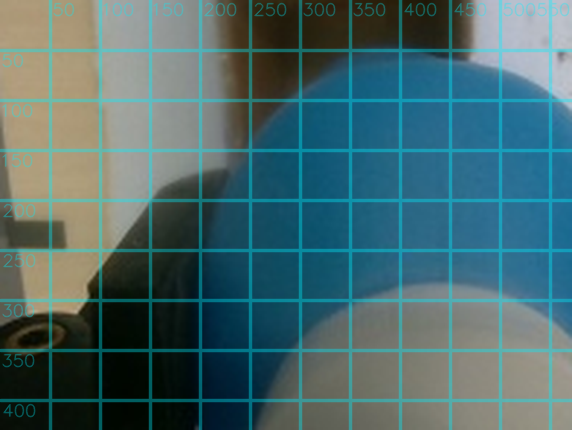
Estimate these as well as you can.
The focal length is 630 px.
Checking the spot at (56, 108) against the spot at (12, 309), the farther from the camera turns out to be the spot at (12, 309).
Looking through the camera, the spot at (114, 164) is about 449 millimetres away.
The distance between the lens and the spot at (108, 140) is 446 millimetres.
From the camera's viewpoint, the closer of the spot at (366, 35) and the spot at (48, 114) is the spot at (366, 35).
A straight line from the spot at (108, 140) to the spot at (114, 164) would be 17 millimetres long.
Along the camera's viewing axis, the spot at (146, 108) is 436 millimetres out.
